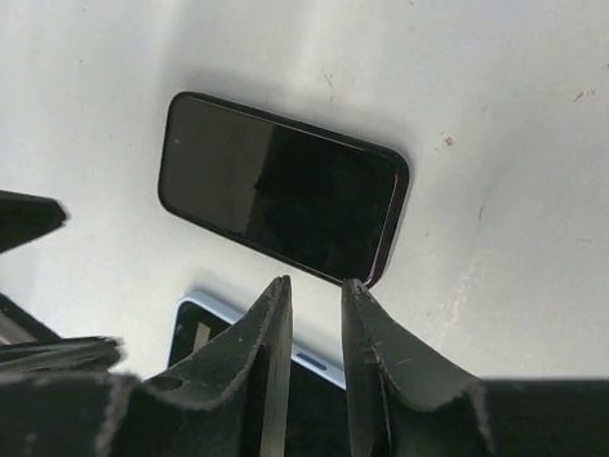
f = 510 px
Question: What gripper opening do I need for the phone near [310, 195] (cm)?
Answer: 7.5 cm or so.

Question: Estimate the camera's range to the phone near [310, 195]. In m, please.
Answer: It's 0.267 m away.

